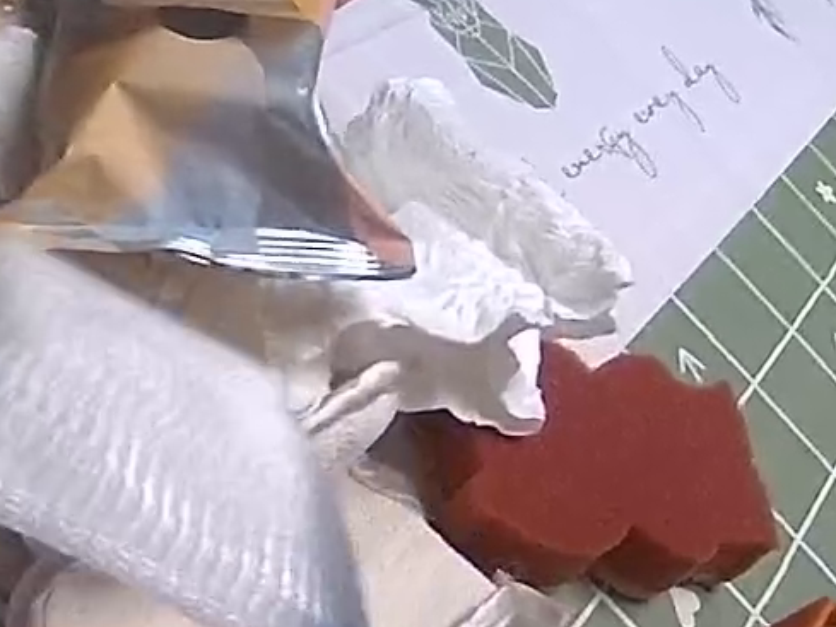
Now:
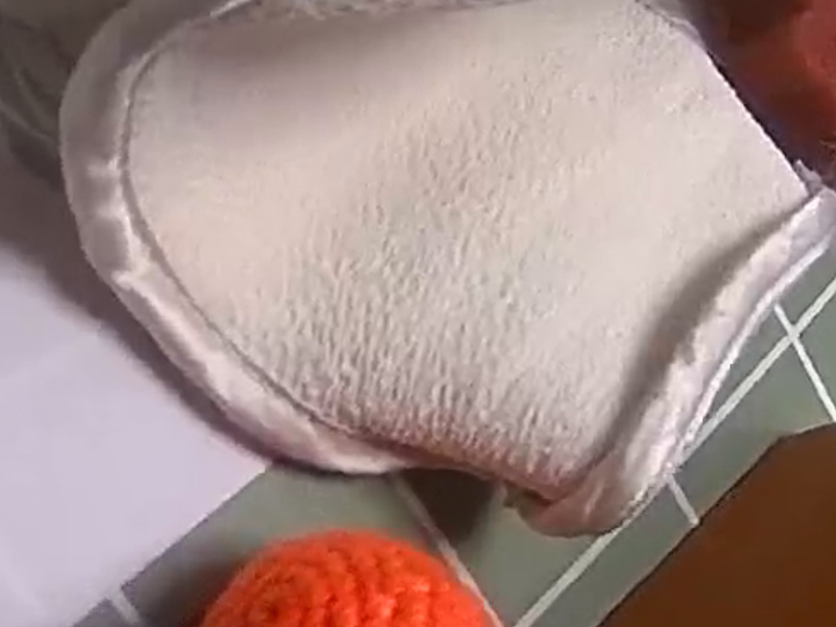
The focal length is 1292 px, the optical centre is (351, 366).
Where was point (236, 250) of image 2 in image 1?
out of view
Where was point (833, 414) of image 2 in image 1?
out of view
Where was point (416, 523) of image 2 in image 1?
out of view
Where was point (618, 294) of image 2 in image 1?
out of view
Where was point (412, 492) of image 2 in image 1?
out of view
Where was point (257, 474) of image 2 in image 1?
out of view
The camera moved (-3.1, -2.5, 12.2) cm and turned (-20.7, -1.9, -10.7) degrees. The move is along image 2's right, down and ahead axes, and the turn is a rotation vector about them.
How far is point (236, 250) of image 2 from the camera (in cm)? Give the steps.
Match in image 1: out of view, so can't triangulate
Estimated depth ~ 18.3 cm
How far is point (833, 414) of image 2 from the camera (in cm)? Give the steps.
Match in image 1: out of view, so can't triangulate
Estimated depth ~ 25.4 cm
